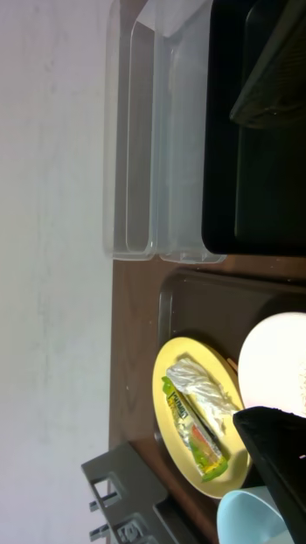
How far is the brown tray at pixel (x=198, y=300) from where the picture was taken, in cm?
37.3 centimetres
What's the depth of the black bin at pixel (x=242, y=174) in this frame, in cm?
30.7 centimetres
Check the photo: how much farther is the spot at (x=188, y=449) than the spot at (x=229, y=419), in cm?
5.5 centimetres
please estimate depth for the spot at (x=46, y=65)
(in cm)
52.0 centimetres
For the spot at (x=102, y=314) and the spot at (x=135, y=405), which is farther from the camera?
the spot at (x=102, y=314)
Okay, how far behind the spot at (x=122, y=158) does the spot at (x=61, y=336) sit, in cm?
19.6 centimetres
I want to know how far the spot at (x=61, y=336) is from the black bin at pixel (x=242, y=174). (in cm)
46.1 centimetres
